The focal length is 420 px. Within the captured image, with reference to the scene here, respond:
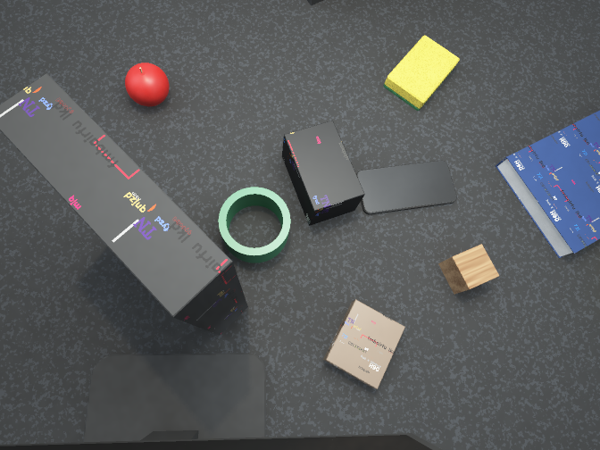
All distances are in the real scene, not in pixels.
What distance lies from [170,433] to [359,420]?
23.6 cm

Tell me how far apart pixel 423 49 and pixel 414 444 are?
585mm

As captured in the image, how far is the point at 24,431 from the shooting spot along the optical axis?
503 mm

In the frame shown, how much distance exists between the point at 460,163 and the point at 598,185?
0.20 m

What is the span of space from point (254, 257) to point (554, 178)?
1.522 ft

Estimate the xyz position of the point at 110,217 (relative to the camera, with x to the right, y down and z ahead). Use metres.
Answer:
(-0.131, -0.005, 0.285)

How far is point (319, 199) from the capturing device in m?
0.55

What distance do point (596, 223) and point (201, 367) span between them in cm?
59.4

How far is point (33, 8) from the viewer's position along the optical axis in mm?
681

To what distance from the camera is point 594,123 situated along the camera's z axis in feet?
2.18

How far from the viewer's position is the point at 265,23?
710mm

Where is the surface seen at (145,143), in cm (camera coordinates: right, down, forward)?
(-23.5, -12.4, 62.7)

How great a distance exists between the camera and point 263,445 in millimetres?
374

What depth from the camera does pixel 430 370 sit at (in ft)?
1.85

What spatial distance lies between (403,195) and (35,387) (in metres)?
0.56

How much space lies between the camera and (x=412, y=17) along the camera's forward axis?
74.0 centimetres

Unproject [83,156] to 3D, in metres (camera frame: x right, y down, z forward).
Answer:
(-0.155, -0.049, 0.296)

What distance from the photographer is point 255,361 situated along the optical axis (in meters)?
0.54
